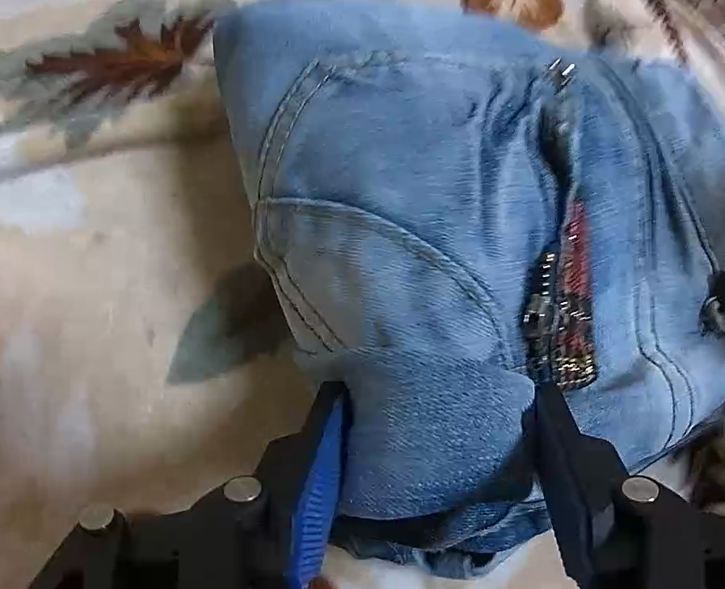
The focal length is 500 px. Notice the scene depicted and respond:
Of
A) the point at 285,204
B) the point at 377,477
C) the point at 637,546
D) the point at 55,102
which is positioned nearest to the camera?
the point at 637,546

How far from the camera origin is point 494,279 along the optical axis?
11.4 centimetres

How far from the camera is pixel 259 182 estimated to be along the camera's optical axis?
128mm

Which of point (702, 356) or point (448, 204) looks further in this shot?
point (702, 356)

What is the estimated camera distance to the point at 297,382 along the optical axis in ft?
0.572

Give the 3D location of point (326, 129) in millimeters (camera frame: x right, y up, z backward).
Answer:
(-10, 42, -121)

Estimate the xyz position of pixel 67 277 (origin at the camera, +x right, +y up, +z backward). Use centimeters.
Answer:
(-11.3, 0.5, -16.5)

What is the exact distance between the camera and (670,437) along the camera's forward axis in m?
0.129

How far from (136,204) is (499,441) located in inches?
6.47

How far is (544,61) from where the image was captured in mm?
149

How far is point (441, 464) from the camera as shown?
0.095m

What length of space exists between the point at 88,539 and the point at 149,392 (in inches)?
3.85

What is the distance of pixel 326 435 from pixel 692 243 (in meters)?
0.142

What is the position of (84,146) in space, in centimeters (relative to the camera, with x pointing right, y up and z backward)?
(-12.6, 6.3, -19.0)

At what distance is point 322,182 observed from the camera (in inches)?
4.59

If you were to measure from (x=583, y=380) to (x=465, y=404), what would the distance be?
45 millimetres

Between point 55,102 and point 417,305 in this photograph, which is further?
point 55,102

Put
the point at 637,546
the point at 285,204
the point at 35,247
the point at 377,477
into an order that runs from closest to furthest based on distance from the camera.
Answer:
the point at 637,546 → the point at 377,477 → the point at 285,204 → the point at 35,247

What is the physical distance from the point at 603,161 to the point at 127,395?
177 millimetres

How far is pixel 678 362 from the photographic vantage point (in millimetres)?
135

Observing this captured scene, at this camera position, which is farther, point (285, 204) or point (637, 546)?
point (285, 204)

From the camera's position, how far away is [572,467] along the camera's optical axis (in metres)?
0.079

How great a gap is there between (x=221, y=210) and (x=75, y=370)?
8.6cm
